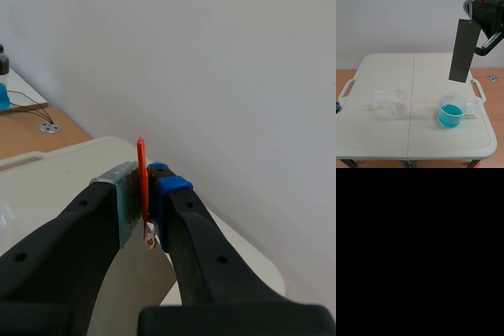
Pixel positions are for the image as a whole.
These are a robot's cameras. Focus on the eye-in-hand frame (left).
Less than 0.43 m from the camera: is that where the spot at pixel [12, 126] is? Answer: No.
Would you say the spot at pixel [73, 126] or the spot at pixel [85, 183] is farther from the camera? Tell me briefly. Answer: The spot at pixel [73, 126] is farther.
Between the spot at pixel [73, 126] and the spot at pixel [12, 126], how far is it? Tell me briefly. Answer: Just about 0.205 m.
